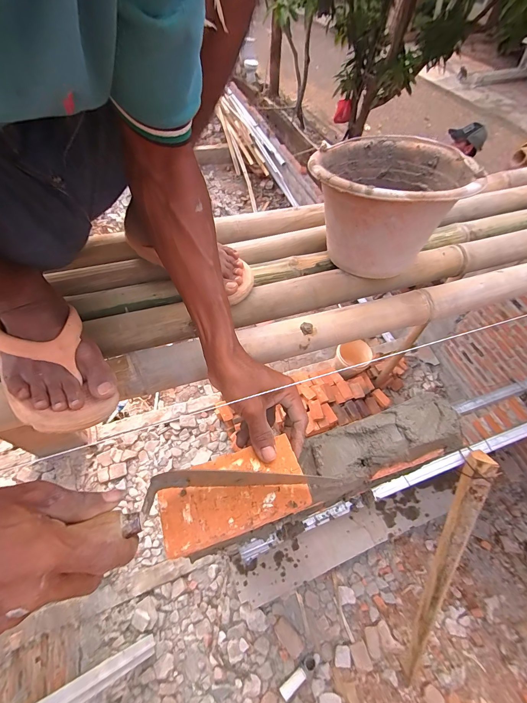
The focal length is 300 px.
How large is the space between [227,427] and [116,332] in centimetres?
202.6

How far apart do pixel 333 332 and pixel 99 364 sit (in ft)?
1.113

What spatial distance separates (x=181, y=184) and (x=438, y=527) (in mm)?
2610

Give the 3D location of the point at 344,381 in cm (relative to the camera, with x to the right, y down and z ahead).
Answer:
(64.2, 23.7, 239.8)

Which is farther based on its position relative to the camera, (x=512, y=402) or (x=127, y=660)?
(x=127, y=660)

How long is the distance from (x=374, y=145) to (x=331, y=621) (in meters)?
2.371

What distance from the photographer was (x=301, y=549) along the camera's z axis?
1.966 meters

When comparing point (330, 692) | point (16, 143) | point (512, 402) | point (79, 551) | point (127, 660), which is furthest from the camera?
point (330, 692)

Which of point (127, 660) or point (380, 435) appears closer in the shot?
point (380, 435)

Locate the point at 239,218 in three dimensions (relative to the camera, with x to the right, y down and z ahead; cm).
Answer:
(-5.0, -27.1, 61.9)

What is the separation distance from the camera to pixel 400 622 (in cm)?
183.6

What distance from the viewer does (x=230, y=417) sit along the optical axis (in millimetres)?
2329

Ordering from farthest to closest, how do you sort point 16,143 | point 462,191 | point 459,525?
point 459,525 > point 462,191 > point 16,143

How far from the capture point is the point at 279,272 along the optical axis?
56.9 cm

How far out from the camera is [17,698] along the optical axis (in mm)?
1173

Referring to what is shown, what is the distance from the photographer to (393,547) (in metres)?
2.052

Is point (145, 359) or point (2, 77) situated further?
point (145, 359)

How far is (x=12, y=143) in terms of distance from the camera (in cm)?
29.9

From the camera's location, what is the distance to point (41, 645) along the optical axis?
1361 mm

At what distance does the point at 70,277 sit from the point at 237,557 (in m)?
2.048

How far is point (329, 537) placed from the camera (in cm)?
201.0

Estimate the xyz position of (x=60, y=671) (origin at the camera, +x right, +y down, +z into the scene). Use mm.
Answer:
(-977, 1537, 1458)

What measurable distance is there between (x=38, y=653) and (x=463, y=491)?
1.885 metres
